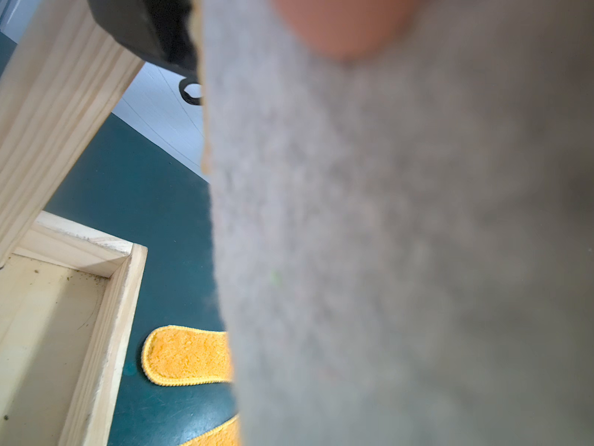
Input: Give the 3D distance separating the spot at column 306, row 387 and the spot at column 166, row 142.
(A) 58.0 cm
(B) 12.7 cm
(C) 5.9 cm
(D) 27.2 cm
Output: (A) 58.0 cm
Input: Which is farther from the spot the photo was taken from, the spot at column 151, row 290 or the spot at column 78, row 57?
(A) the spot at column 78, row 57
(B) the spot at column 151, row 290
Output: (B) the spot at column 151, row 290
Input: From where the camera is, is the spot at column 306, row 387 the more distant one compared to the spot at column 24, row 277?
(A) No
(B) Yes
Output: (A) No
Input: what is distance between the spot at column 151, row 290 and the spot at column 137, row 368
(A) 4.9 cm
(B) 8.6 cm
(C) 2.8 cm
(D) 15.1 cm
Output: (B) 8.6 cm
